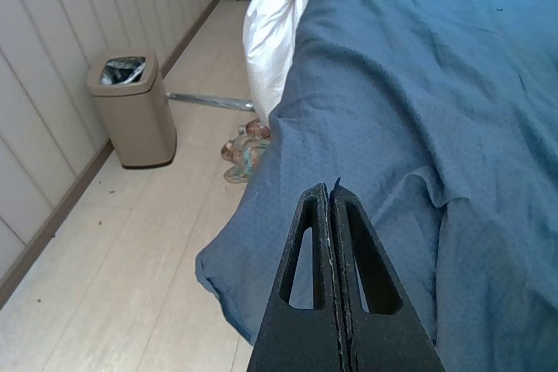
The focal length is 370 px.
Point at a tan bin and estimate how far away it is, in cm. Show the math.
Pixel: (132, 103)
Opposite edges: (117, 52), (146, 167)
Apparent span = √((146 - 117)² + (167 - 52)²) = 119 px
Real span ≈ 33.5 cm
Depth = focal length · real span / apparent span = 370 · 33.5 / 119 = 104.2 cm
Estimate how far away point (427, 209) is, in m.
0.332
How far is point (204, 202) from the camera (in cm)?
107.5
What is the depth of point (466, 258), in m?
0.318
